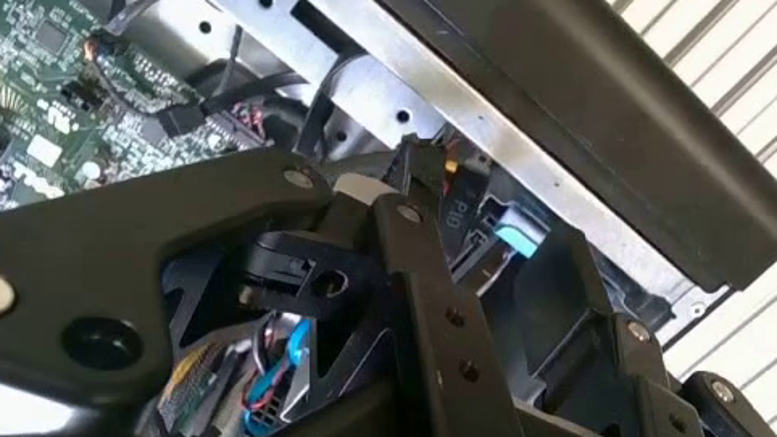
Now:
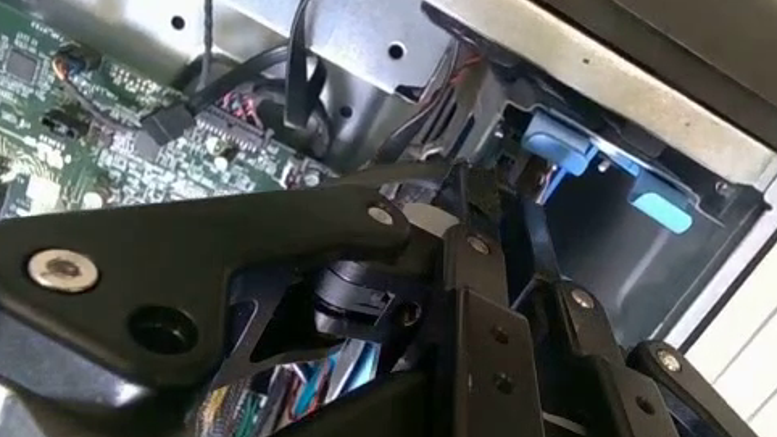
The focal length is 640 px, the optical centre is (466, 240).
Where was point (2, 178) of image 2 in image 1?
[7, 130]
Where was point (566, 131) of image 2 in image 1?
[532, 226]
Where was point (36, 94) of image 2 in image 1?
[59, 64]
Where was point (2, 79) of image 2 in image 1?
[29, 44]
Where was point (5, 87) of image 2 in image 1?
[30, 52]
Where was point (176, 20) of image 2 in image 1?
[204, 24]
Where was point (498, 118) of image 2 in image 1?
[480, 205]
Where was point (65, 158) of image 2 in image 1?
[72, 126]
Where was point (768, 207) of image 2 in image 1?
[673, 316]
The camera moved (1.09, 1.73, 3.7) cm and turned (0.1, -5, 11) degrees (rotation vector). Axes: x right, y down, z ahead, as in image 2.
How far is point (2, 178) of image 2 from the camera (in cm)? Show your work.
Same point in image 1: (7, 130)
Lens distortion: small
Corrected for the turn = (7, 130) rotated by (-0.1, 5, -11) degrees = (75, 217)
Parallax in x = 75 − 2 = 73 px
Pixels from centre = 75 − 466 = -391 px
Depth = (focal length × move right − pixels from centre × move ahead) / parallax = (640 × 1.09 − (-391) × 3.7) / 73 = (697.6 − (-1446.7)) / 73 = 2144.3 / 73 = 29.4 cm
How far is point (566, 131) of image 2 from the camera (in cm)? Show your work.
Same point in image 1: (532, 226)
Lens distortion: small
Corrected for the turn = (532, 226) rotated by (-0.1, 5, -11) degrees = (585, 209)
Parallax in y = 209 − 131 = 78 px
Pixels from centre = 209 − 240 = -31 px
Depth = (focal length × move down − pixels from centre × move ahead) / parallax = (640 × 1.73 − (-31) × 3.7) / 78 = (1107.2 − (-114.7)) / 78 = 1221.9 / 78 = 15.7 cm
